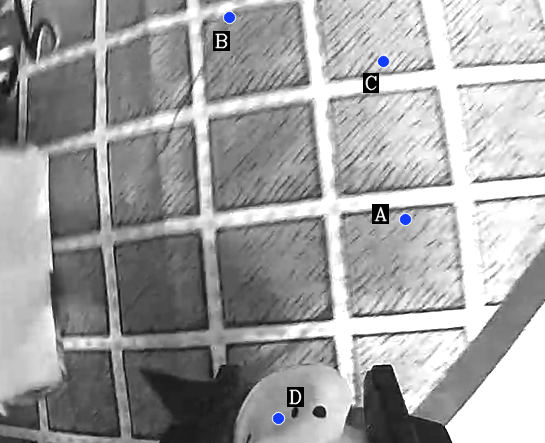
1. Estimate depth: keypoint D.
about 9.2 cm
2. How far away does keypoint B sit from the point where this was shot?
about 18.0 cm
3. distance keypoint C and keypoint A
about 5.6 cm
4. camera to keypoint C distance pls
about 16.6 cm
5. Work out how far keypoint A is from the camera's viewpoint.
about 16.1 cm
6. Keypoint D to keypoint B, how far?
about 14.6 cm
